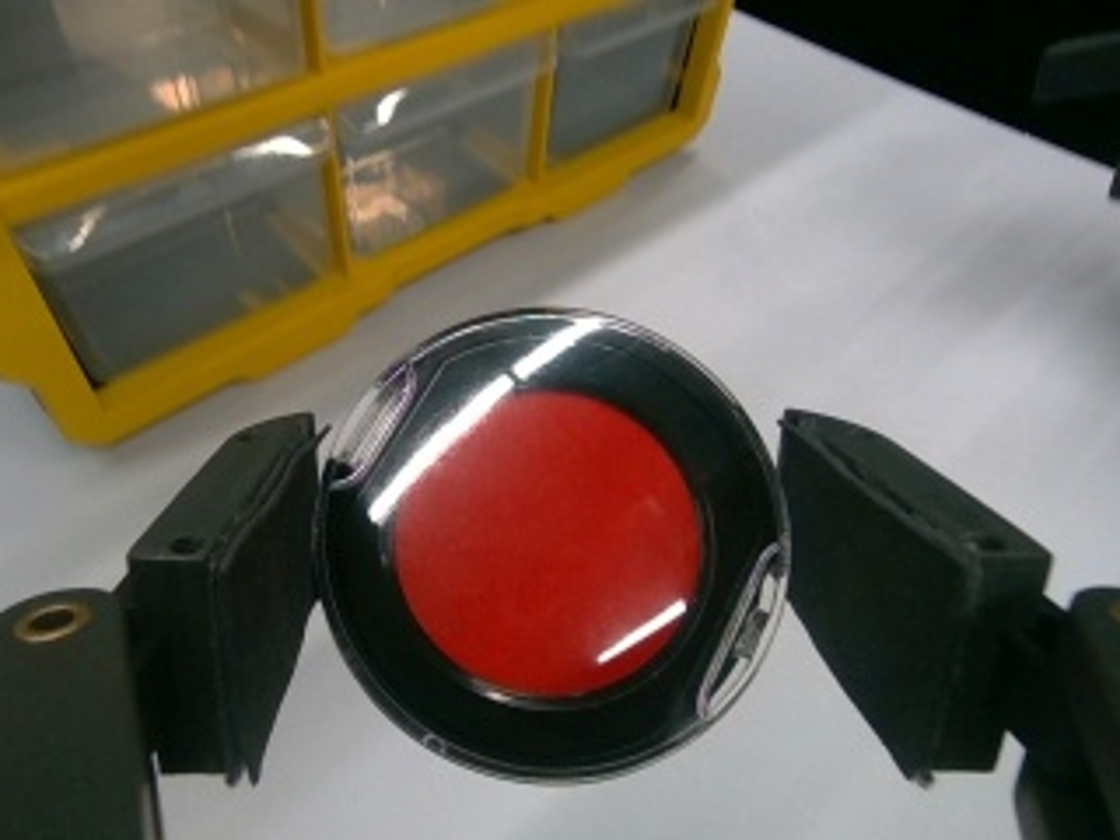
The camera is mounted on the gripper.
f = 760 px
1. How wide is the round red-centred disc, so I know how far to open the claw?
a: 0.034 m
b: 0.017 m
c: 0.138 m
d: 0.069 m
a
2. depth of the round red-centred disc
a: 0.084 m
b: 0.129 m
a
